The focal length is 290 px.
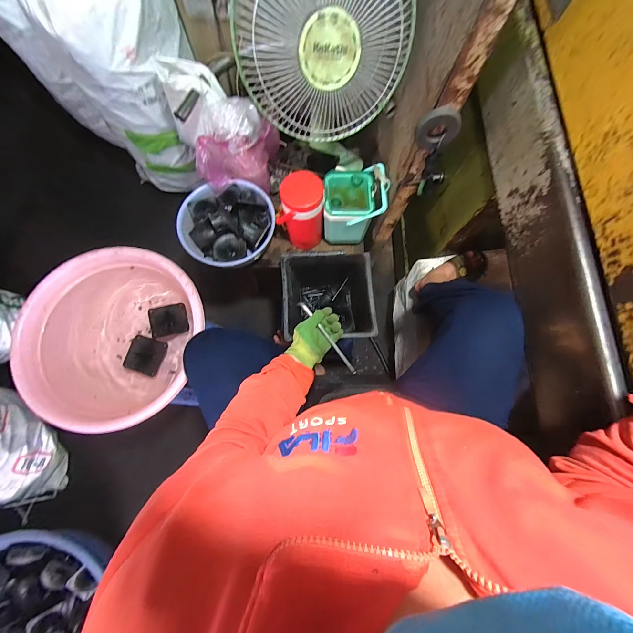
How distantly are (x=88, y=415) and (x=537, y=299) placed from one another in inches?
37.88

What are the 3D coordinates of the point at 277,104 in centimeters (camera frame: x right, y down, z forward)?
(-8.3, -45.2, 60.7)

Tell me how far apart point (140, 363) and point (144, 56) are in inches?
31.71

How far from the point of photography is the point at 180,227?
31.29 inches

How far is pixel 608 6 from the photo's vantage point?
0.41m

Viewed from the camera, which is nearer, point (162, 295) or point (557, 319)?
point (557, 319)

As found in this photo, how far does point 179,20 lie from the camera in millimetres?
803

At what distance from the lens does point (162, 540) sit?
17.7cm

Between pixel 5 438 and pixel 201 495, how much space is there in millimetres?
1232

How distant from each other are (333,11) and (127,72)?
625 millimetres

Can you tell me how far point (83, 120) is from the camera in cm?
125.4

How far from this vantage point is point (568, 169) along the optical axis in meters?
0.47

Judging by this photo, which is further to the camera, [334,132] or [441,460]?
[334,132]

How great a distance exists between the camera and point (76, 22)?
2.200 ft

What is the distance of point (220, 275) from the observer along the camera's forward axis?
1.15 metres

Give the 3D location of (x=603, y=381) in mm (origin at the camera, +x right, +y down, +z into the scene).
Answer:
(406, 91, 405)

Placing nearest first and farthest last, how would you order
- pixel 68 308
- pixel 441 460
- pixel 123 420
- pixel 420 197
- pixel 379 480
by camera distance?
pixel 379 480 → pixel 441 460 → pixel 123 420 → pixel 68 308 → pixel 420 197

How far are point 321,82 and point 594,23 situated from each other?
0.43 m

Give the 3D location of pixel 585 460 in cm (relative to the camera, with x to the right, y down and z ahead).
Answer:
(30.6, 16.3, 32.7)

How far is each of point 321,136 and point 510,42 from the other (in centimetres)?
41.0

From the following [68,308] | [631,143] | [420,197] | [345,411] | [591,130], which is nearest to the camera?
[345,411]

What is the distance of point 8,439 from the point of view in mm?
950

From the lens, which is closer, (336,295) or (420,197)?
(336,295)
